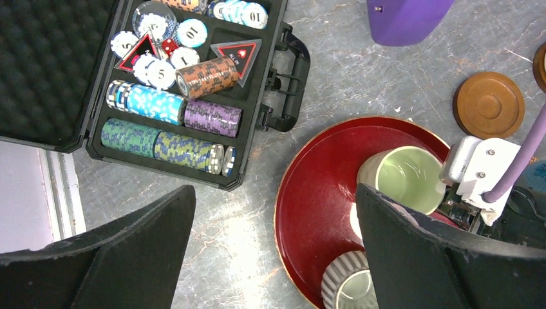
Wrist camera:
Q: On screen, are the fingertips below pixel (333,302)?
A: no
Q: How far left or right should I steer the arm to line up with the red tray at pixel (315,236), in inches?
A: 2.4 in to the right
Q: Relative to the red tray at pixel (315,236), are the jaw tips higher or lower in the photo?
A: higher
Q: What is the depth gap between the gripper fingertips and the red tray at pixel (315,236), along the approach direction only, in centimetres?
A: 8.8 cm
